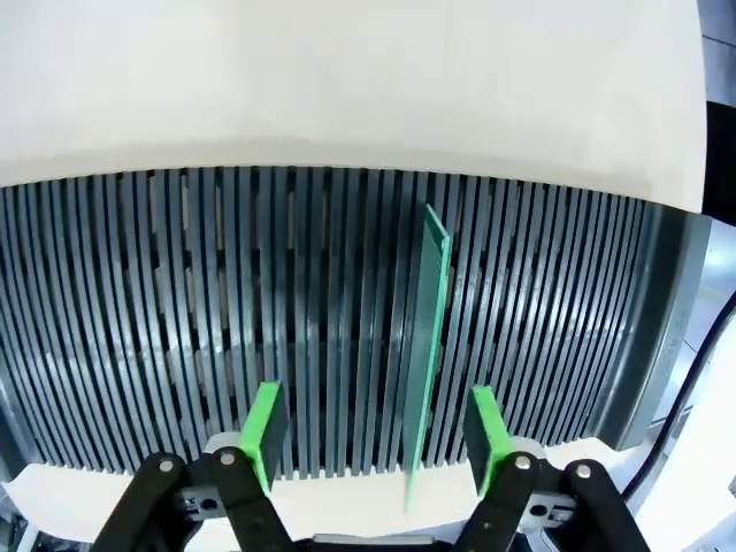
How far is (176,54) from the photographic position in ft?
0.530

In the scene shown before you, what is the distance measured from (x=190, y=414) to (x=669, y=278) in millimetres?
296

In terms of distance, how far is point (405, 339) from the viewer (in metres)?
0.211

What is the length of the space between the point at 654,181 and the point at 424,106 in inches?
6.98

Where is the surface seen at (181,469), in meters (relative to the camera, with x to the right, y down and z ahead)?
(-0.048, 0.047, 0.091)

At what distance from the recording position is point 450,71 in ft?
0.619

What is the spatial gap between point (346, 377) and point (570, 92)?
0.207 meters

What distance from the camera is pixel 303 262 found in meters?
0.187

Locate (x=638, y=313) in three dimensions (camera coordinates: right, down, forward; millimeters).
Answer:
(181, 18, 235)

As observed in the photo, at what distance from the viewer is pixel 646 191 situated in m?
0.235

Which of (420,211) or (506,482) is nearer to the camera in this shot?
(506,482)

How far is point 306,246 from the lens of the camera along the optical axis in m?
0.187

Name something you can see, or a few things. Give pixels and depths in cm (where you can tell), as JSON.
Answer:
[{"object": "slotted rack", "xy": [174, 300], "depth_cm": 18.2}, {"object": "standing BCB", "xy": [428, 332]}]

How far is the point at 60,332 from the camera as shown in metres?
0.175

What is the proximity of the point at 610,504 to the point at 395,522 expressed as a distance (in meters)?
0.253

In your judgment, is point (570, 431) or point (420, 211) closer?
point (420, 211)

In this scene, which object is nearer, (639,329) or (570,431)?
(639,329)

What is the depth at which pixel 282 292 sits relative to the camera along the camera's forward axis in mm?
189
